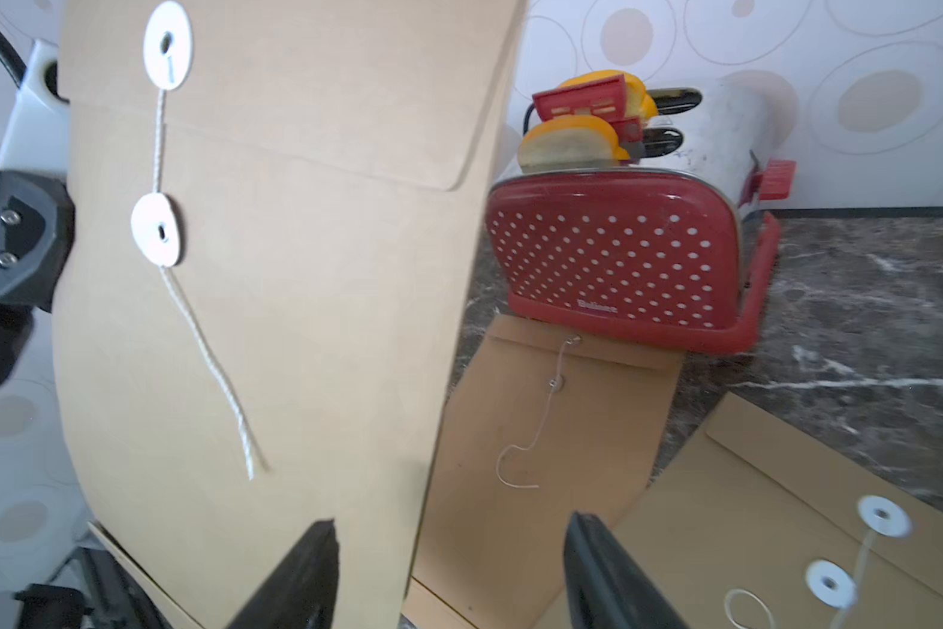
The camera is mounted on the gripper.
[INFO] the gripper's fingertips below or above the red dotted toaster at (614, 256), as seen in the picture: Below.
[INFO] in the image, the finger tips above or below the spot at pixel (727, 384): Below.
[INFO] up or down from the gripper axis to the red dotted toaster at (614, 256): Down.
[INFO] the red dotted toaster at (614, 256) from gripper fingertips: 33.1 centimeters.
